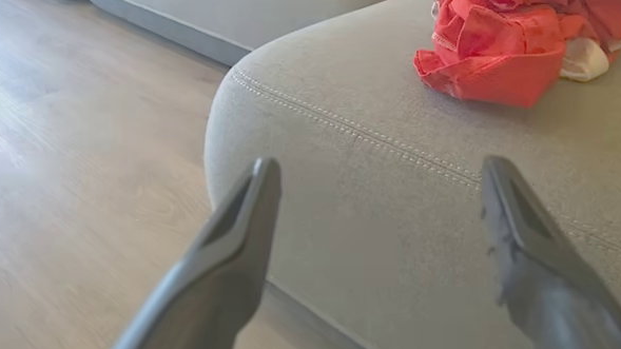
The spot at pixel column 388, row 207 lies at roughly four hundred thirty-one millimetres from the camera.
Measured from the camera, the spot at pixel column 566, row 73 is four hundred thirty-two millimetres away.
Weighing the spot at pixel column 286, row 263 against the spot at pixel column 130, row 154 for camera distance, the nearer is the spot at pixel column 286, row 263.
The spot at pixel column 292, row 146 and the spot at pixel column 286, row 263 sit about one hundred forty millimetres from each other.
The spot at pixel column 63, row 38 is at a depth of one thousand four hundred forty-eight millimetres.
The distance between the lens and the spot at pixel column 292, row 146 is four hundred ninety millimetres.
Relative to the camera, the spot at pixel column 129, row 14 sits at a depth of one thousand four hundred one millimetres.
